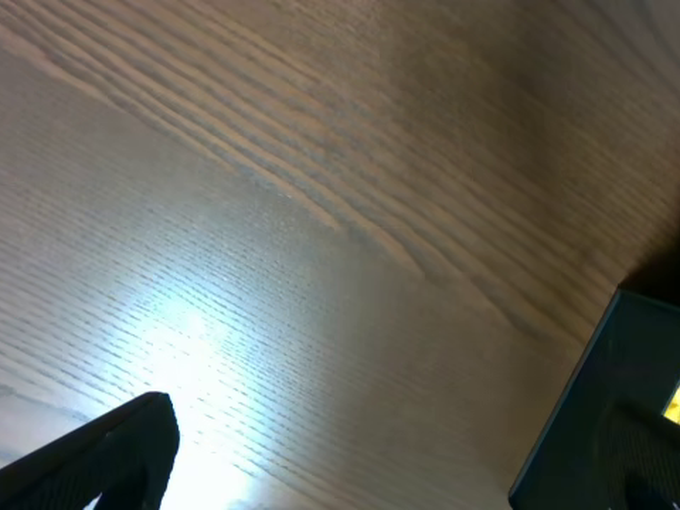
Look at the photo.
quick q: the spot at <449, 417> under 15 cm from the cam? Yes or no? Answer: no
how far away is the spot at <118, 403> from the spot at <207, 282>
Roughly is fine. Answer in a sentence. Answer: distance from the spot at <207, 282> to the spot at <118, 403> is roughly 10 cm
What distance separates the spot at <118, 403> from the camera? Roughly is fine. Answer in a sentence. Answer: From the look of it, the spot at <118, 403> is 32 cm from the camera.
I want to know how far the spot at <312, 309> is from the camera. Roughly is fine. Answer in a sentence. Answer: Measured from the camera, the spot at <312, 309> is 31 cm away.
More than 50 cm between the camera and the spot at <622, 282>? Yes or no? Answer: no
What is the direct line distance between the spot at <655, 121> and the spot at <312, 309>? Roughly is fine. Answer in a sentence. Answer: Measured in 3D, the distance from the spot at <655, 121> to the spot at <312, 309> is 27 cm.
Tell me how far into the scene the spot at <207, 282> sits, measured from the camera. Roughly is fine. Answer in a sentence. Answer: The depth of the spot at <207, 282> is 30 cm.
